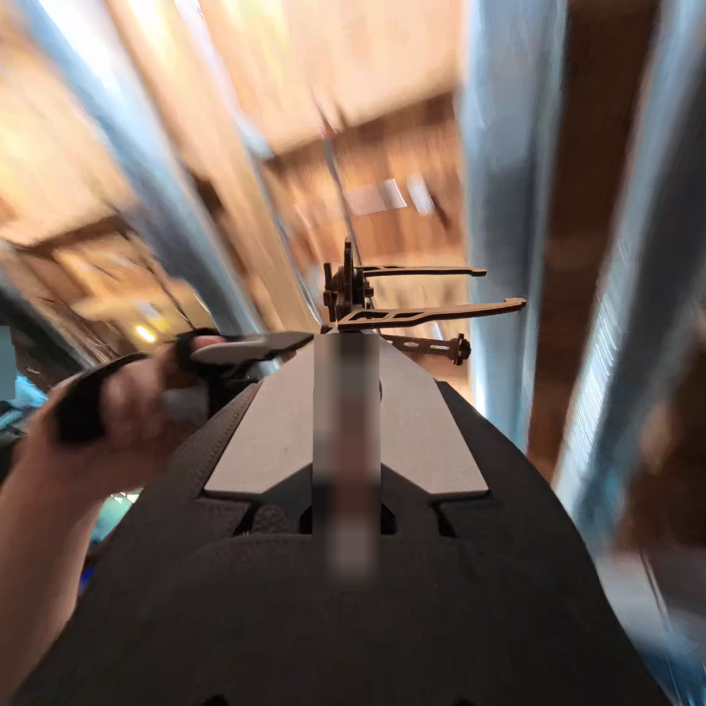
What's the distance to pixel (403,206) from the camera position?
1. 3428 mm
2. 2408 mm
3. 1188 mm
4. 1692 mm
2
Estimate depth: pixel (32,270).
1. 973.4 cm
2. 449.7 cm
2
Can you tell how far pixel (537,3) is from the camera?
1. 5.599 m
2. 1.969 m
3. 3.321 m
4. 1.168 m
4
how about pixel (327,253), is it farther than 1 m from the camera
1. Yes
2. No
1
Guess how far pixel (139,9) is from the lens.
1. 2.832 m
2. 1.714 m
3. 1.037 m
2
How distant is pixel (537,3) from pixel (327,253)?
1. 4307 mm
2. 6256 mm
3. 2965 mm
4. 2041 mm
4
